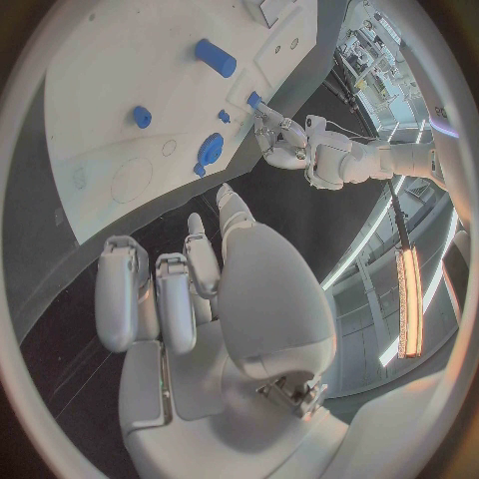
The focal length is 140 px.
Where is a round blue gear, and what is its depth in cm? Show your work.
Pixel: (211, 150)
Opposite edges: (200, 164), (221, 136)
Size in the image = √((221 - 200)² + (164 - 136)²) = 35 px
Physical size ≈ 5.8 cm
Depth = focal length × physical size / size in the image = 140 × 5.8 / 35 = 23.2 cm
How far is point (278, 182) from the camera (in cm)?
80.3
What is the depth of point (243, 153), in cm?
44.5
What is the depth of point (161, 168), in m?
0.180
